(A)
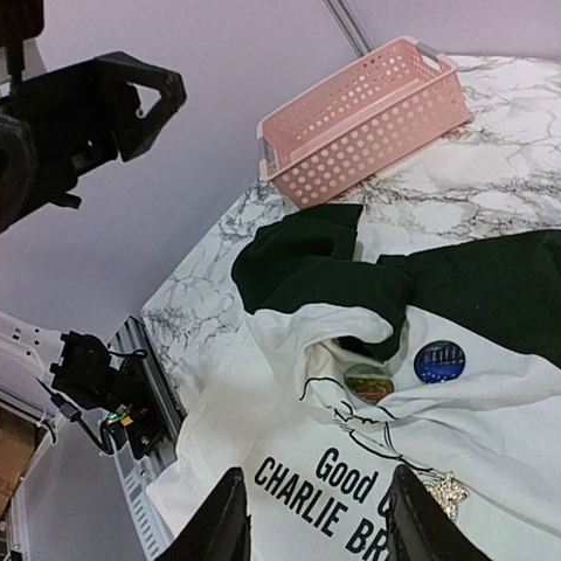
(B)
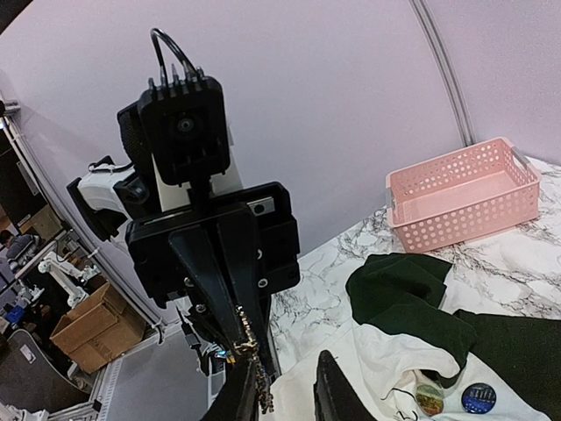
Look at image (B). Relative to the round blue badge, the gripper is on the left.
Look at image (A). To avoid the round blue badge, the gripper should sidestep left.
